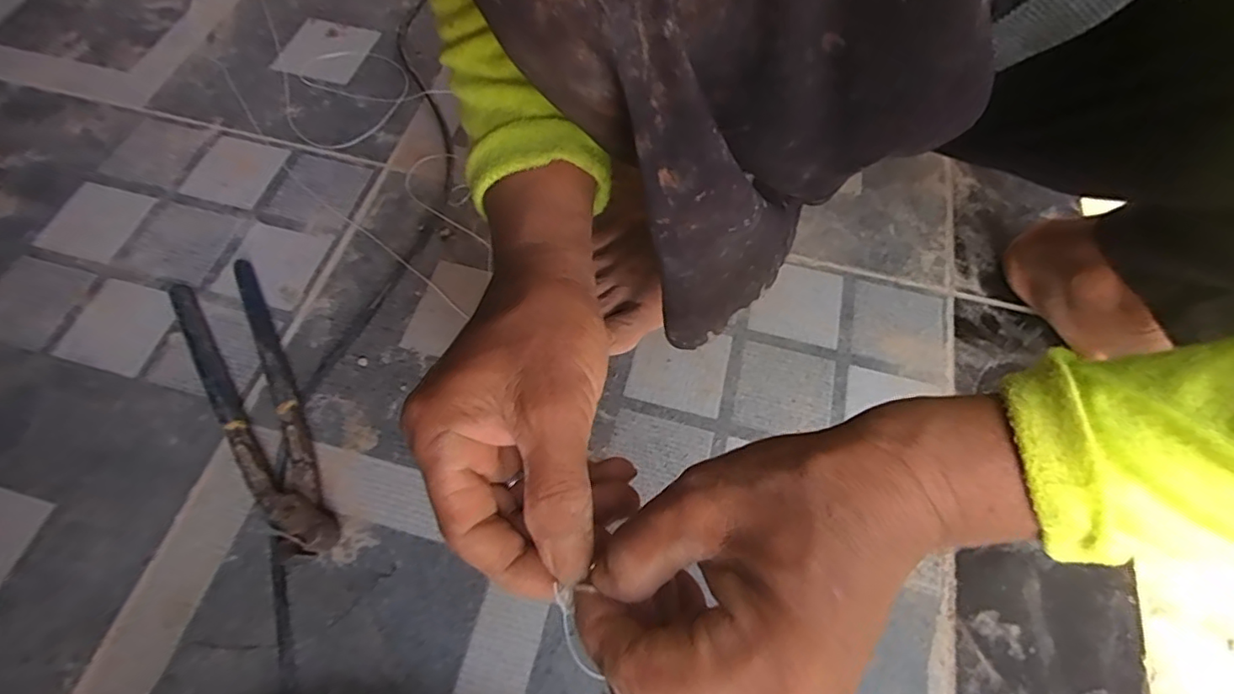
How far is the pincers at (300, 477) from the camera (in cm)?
40.8
